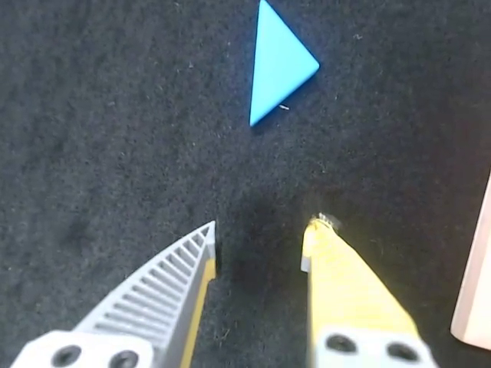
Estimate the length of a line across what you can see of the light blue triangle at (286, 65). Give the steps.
Real span ≈ 2.5 cm
Edge pixels: (254, 63), (318, 68)
Span in pixels = √((318 − 254)² + (68 − 63)²) = 64 px
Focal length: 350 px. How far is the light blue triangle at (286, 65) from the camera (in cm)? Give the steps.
Distance = focal length × real span / span in pixels = 350 × 2.5 / 64 = 13.7 cm
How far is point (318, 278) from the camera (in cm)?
9.9
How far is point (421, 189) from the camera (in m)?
0.14
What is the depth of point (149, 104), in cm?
14.5
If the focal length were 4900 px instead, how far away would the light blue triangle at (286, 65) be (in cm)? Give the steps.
Distance = focal length × real span / span in pixels = 4900 × 2.5 / 64 = 191.4 cm
